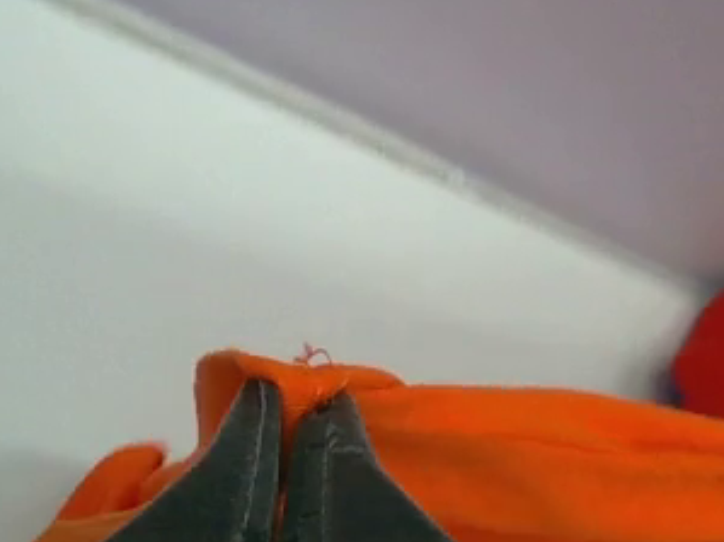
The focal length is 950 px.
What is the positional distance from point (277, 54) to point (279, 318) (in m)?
0.169

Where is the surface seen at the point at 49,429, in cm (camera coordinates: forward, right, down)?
(47.0, -15.6, 7.9)

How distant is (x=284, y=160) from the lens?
1.978ft

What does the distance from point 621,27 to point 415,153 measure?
17.6cm

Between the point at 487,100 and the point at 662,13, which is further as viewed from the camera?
the point at 487,100

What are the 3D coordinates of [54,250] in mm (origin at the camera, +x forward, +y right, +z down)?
(502, -163, -11)

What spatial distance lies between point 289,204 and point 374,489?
0.503 meters

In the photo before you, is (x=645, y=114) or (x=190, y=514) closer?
(x=190, y=514)

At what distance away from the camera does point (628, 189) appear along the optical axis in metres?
0.686

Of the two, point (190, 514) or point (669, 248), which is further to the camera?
point (669, 248)

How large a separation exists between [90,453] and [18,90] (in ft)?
0.665

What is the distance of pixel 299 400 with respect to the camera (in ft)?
0.431

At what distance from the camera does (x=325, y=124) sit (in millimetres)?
631

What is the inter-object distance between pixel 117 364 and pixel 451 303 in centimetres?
23.8

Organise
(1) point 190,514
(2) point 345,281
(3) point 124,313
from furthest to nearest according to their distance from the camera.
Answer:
(2) point 345,281 > (3) point 124,313 > (1) point 190,514

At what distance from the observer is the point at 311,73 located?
0.614m

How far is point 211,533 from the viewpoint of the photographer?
0.086m

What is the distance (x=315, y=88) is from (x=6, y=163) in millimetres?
210

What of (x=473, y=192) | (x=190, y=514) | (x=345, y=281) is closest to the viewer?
(x=190, y=514)

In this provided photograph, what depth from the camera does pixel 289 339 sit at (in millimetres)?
563

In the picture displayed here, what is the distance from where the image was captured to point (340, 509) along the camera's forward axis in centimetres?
9.2

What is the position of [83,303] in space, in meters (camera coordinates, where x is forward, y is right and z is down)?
(0.501, -0.148, 0.017)

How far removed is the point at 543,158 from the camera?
26.19 inches
